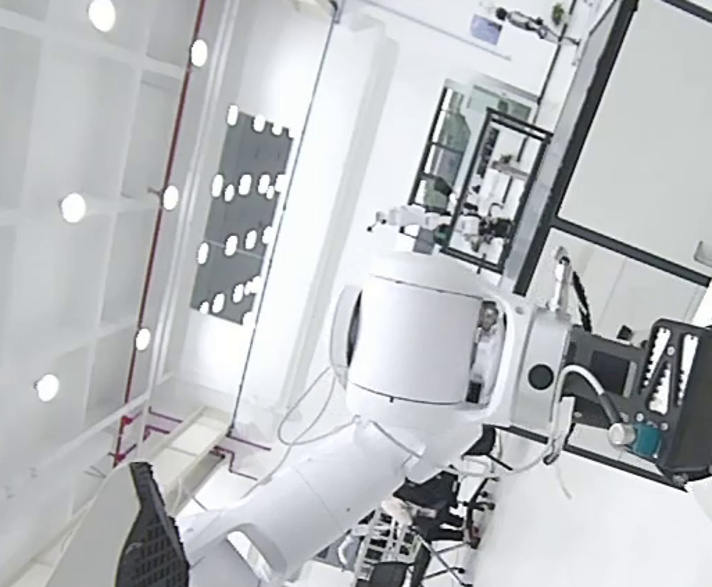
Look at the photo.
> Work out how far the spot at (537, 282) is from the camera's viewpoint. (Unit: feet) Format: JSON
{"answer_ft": 3.4}
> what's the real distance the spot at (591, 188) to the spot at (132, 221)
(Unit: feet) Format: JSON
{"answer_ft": 18.0}
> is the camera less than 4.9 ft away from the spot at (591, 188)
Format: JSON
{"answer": true}
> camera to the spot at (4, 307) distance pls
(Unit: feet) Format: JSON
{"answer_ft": 16.3}
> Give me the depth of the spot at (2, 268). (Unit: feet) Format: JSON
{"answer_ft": 15.9}
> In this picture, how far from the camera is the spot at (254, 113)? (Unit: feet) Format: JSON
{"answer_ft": 20.4}
